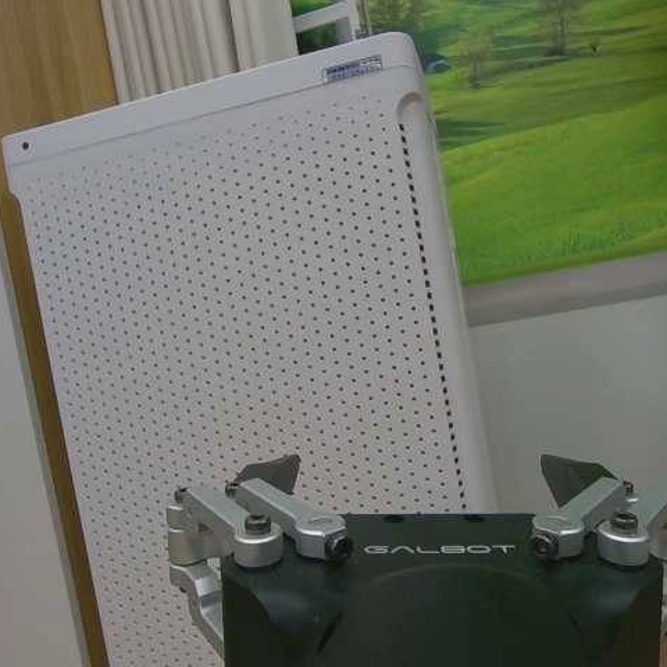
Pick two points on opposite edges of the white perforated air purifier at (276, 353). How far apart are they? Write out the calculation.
Actual size ≈ 54.7 cm
Edges: (58, 399), (462, 315)
Size in the image = √((462 − 58)² + (399 − 315)²) = 413 px
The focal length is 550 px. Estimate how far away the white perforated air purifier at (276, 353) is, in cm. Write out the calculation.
Distance = focal length × actual size ÷ size in the image = 550 × 54.7 ÷ 413 = 72.8 cm
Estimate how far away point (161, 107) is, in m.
0.67
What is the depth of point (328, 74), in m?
0.63
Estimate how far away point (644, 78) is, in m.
1.04
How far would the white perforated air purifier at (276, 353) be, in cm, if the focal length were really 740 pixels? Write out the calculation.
Distance = focal length × actual size ÷ size in the image = 740 × 54.7 ÷ 413 = 98.0 cm
